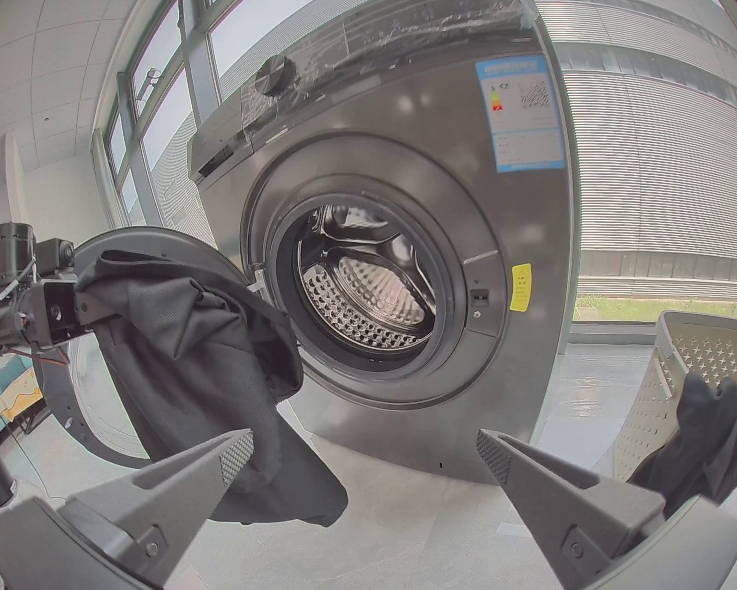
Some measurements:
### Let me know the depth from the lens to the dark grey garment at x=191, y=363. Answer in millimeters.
166 millimeters

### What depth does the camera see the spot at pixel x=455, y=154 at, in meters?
0.21 meters

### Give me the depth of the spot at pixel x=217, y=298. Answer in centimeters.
18 centimeters

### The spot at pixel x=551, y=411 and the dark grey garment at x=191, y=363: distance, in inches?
32 inches

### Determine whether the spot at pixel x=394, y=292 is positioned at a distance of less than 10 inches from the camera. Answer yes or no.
No

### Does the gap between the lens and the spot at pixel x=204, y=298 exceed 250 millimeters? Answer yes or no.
No

